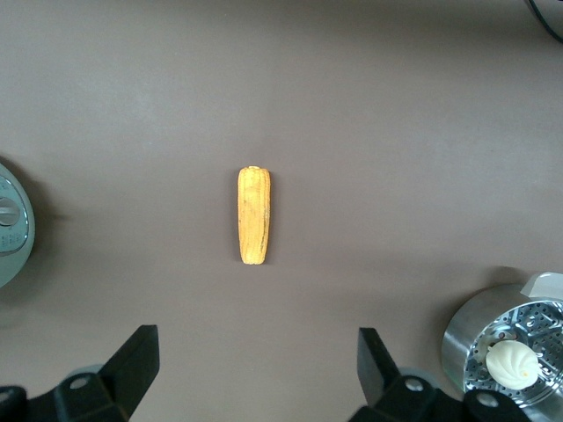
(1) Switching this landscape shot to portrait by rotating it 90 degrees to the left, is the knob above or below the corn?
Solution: below
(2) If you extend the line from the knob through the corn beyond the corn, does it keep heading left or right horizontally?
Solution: right
